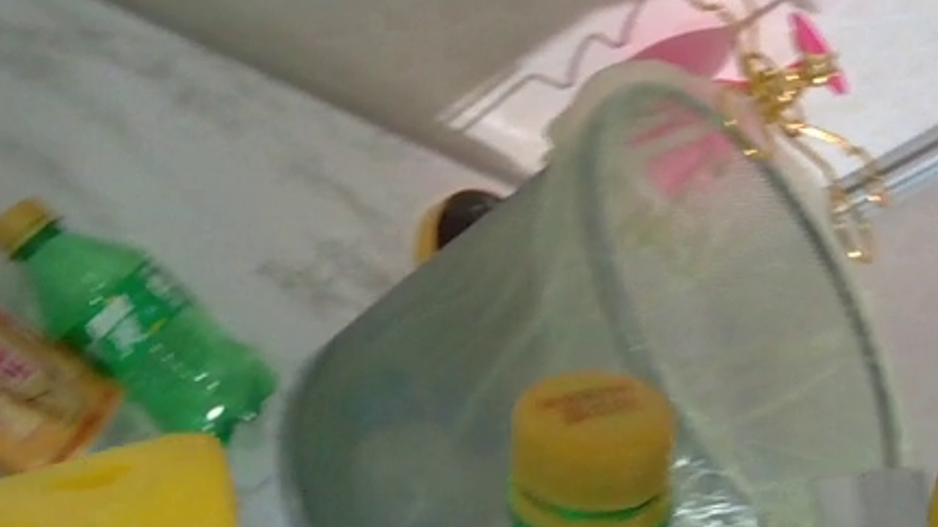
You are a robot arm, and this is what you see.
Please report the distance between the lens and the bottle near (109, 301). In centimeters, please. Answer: 42.0 centimeters.
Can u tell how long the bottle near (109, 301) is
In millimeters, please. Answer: 158 millimeters.
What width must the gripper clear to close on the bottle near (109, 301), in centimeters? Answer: 5.4 centimeters.
